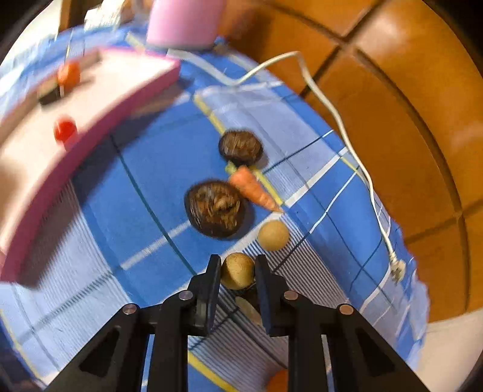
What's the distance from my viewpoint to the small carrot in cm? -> About 16.0 cm
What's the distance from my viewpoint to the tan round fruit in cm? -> About 11.9 cm
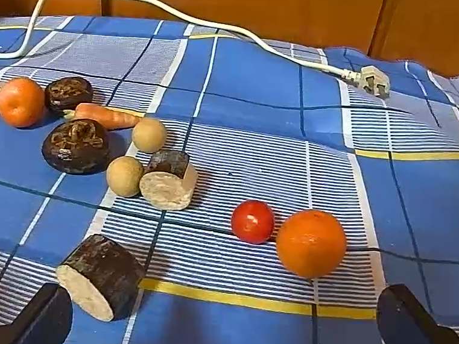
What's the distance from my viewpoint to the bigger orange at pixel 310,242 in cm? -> About 18.7 cm
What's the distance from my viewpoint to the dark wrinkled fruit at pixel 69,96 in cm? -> About 28.2 cm
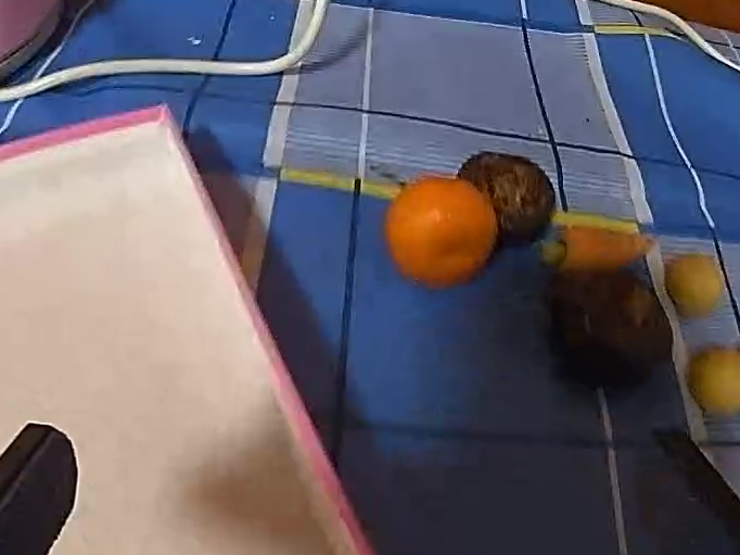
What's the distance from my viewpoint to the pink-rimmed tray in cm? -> About 21.3 cm
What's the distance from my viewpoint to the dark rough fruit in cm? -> About 26.3 cm
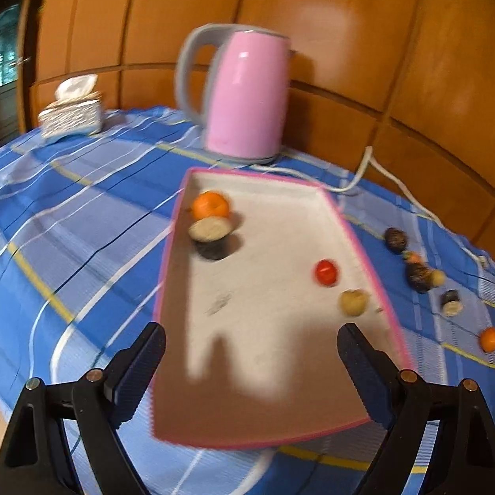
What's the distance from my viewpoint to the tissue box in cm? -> About 38.6 cm
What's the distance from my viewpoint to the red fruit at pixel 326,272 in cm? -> About 22.0 cm
